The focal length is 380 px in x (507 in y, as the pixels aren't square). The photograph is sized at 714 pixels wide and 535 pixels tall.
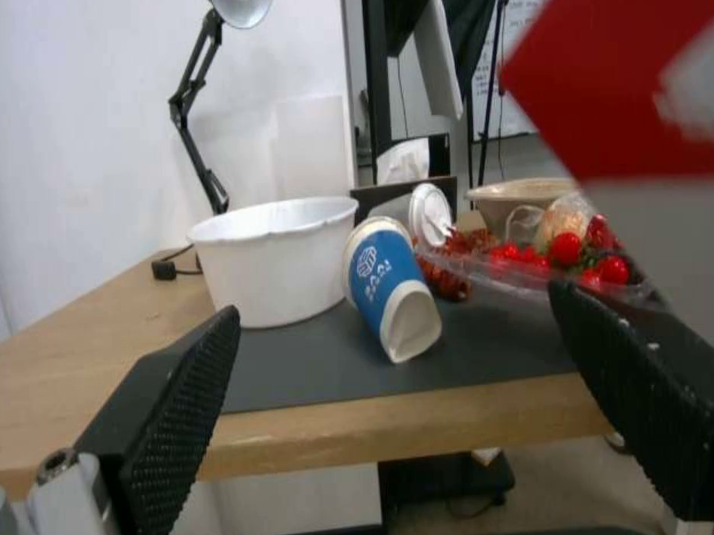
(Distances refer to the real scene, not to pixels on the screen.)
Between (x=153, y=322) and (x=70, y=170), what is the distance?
22.67 inches

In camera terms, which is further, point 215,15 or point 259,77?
point 259,77

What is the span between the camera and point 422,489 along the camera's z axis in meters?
1.127

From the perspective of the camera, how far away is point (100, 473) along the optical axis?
0.063 meters

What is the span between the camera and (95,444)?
0.067 m

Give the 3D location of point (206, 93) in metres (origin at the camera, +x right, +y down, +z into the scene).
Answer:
(-0.335, -0.291, 0.835)

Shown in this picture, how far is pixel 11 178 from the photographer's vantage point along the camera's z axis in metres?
0.871

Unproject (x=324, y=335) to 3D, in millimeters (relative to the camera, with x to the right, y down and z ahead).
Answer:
(-35, 56, 405)

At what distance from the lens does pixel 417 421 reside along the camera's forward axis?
0.269m

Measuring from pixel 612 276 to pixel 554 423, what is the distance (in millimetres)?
195

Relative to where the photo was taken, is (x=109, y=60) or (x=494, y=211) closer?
(x=494, y=211)

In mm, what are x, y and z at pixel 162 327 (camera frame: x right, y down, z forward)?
(-256, 60, 489)

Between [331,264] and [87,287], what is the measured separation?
2.652 ft

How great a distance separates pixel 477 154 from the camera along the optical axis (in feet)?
8.910

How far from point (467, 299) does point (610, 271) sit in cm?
14.9

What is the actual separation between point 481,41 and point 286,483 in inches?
50.75

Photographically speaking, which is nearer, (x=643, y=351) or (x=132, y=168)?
(x=643, y=351)

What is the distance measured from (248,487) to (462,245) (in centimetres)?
84.3

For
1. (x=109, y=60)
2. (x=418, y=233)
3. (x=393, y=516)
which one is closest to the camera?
(x=418, y=233)

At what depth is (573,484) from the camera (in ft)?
3.851

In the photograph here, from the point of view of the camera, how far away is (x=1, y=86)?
0.829 meters

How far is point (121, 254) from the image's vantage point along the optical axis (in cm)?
91.0

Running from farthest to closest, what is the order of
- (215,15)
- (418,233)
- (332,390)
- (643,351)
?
(215,15) > (418,233) > (332,390) > (643,351)
